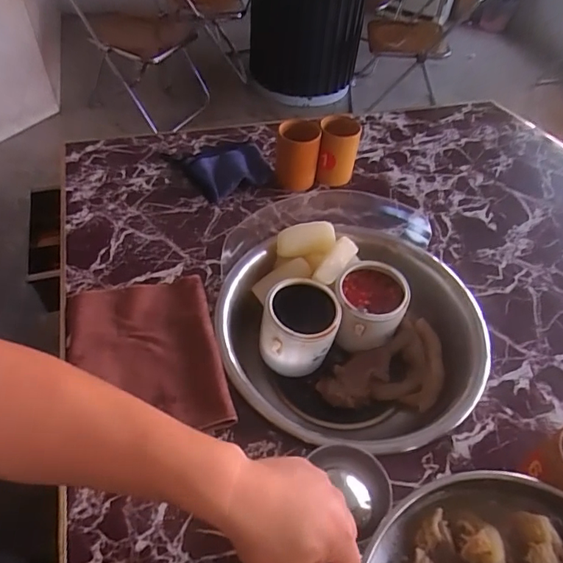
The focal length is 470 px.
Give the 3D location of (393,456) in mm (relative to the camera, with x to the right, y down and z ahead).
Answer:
(152, 238, 645)

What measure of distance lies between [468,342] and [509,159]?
0.547m

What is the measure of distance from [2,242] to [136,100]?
1046mm

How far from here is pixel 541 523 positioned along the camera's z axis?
512mm

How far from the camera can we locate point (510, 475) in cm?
53.6

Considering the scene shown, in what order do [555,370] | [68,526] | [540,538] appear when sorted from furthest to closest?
[555,370]
[68,526]
[540,538]

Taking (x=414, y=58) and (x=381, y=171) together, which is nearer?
(x=381, y=171)

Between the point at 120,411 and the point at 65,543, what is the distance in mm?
330

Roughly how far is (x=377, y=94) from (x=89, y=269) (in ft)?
7.499

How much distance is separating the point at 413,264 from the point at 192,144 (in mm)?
556

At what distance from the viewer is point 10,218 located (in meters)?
1.986

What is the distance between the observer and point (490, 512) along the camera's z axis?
0.545 meters

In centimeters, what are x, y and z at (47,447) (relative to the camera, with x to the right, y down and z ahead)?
(-16.8, 11.9, 33.9)

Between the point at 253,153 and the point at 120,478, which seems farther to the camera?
the point at 253,153

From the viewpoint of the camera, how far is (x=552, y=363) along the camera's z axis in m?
0.755

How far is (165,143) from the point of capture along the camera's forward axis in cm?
105.3

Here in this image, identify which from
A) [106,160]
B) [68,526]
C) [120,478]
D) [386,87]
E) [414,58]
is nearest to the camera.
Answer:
[120,478]

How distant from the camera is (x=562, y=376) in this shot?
74.2cm

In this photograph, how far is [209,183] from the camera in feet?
3.078

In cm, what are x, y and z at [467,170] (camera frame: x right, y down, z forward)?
(41.9, -25.0, 106.4)

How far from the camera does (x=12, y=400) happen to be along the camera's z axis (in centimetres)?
33.7

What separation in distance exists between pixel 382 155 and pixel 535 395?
0.603 m

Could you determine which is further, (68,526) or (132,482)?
(68,526)
